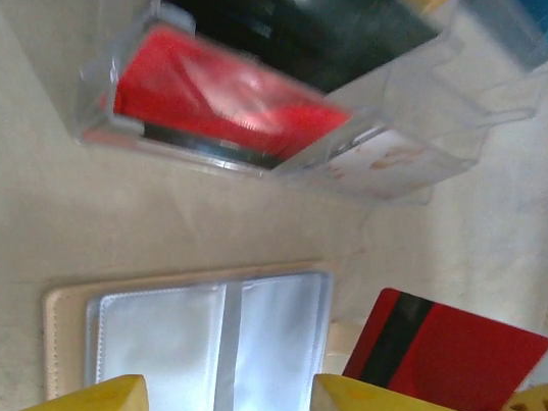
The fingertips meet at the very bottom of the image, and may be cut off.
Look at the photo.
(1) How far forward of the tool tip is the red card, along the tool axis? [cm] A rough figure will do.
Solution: 5 centimetres
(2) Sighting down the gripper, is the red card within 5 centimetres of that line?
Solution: no
